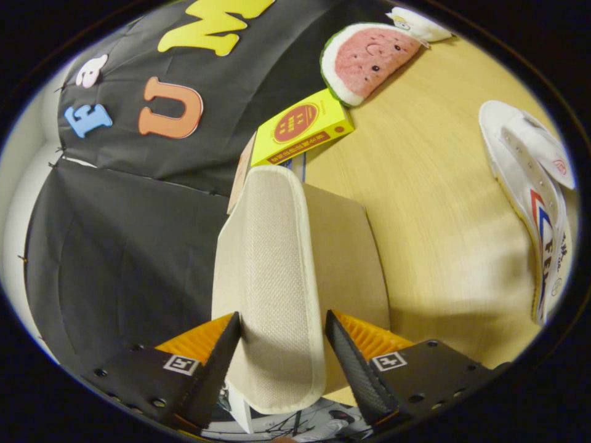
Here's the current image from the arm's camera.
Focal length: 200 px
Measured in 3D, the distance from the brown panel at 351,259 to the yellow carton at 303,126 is 33.2 cm.
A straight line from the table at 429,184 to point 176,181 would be 102.2 cm long.
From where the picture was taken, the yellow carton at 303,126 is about 37.6 cm away.
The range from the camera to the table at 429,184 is 19.6 cm.
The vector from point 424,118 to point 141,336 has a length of 126.2 cm.
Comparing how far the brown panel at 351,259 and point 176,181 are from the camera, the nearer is the brown panel at 351,259.
